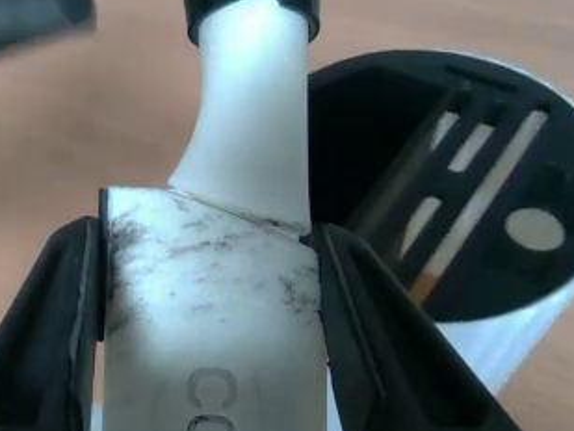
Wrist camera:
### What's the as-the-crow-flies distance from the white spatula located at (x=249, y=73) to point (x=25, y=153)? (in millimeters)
495 mm

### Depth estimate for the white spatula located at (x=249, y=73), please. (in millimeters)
129 mm

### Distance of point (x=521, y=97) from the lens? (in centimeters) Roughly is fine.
28 cm

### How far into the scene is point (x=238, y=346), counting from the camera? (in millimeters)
113 mm

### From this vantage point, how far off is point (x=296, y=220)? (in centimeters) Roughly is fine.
13 cm

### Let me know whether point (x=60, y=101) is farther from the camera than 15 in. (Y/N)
Y

